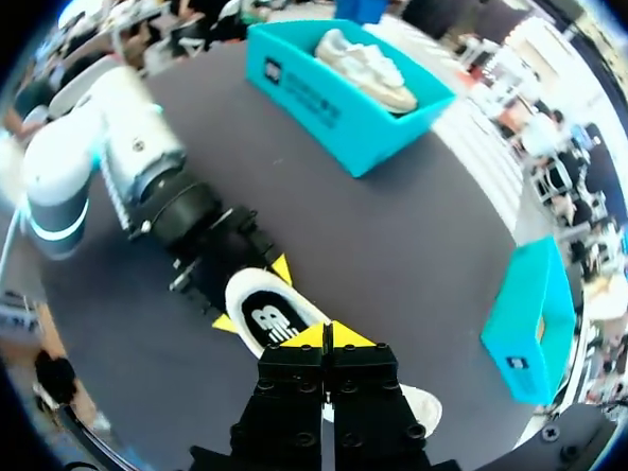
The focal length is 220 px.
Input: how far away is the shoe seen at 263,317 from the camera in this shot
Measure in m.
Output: 0.236 m from the camera.
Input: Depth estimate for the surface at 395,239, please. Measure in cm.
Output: I'd estimate 35.5 cm.
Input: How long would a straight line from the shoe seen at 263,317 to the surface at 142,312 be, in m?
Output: Approximately 0.190 m.
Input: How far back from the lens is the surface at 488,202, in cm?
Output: 46.5 cm, roughly.
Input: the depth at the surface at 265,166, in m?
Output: Estimated at 0.346 m.
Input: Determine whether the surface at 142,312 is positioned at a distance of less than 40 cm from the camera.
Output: yes
